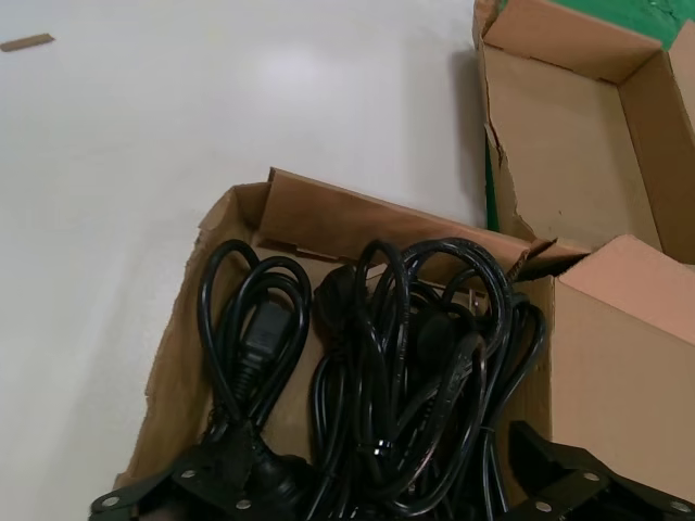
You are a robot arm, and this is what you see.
Q: Give the depth of point (544, 351) relative to the camera. Report lengths in mm. Number only.
A: 256
Q: Measure the straight-line distance from point (573, 29) to point (316, 136). Report lengths in mm. Number only.
A: 275
Q: Give me the range from the camera to point (573, 29). Report lengths in mm. Number only.
A: 396
Q: Tell me the distance from the viewpoint to point (316, 136). Report lengths in mm. Number only.
A: 328
